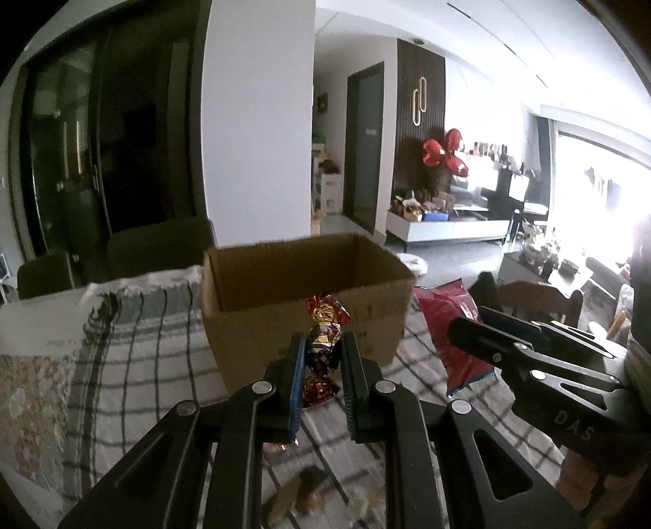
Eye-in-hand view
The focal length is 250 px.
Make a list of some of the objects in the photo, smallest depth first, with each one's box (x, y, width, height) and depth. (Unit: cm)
1. brown cardboard box: [201, 234, 213, 159], 36.2 cm
2. dark chair: [107, 218, 108, 60], 60.8 cm
3. blue box: [422, 212, 27, 9], 219.4 cm

